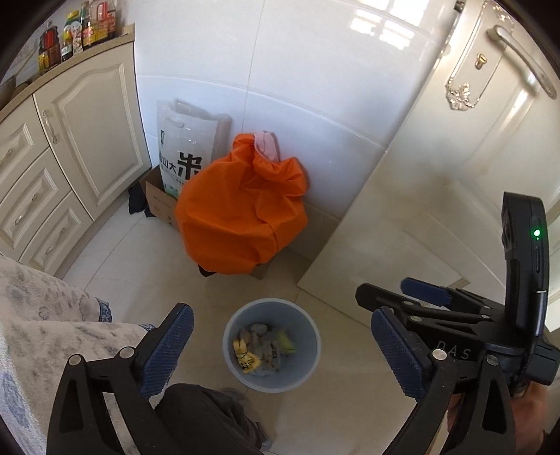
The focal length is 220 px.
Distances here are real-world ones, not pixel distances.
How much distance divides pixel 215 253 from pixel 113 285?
1.855 feet

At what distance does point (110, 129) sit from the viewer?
2.043 ft

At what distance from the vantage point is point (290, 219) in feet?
1.81

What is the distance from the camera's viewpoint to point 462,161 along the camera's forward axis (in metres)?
0.26

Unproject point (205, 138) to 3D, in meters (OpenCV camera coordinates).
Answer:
(-0.209, -0.252, 0.565)

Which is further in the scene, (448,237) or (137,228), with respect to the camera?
(137,228)

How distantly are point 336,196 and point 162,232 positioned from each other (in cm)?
72.6

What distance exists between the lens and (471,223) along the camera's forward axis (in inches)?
12.20

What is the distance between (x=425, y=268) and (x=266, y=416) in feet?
2.25

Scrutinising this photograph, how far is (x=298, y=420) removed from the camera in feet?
1.82

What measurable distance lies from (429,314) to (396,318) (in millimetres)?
39

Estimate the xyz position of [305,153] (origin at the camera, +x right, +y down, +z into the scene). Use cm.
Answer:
(6.8, -20.1, 57.6)

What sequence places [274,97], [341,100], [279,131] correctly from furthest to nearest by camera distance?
[279,131] → [274,97] → [341,100]

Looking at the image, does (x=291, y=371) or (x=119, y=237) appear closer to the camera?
(x=291, y=371)

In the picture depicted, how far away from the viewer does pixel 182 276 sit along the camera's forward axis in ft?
2.59

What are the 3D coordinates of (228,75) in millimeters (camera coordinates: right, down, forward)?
(-138, -413, 485)

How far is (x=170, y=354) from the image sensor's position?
0.08 m

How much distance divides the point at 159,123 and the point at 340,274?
0.75 metres

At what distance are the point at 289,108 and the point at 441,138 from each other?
1.188ft

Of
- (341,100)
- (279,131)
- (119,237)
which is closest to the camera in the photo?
(341,100)

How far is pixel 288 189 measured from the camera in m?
0.58

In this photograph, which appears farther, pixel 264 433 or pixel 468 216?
pixel 264 433

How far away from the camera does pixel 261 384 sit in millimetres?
508
